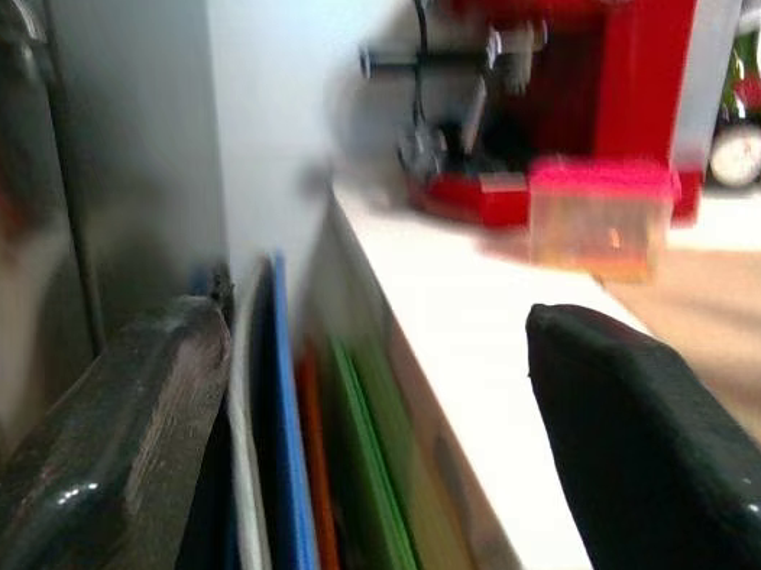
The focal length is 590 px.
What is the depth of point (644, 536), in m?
0.067
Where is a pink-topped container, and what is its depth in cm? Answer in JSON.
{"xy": [601, 213], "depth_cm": 39.8}
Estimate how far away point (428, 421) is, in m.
0.283
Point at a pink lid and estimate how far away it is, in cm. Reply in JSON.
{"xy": [593, 183], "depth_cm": 39.6}
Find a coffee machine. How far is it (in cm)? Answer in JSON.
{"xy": [601, 18], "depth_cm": 49.3}
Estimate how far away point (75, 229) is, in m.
0.201
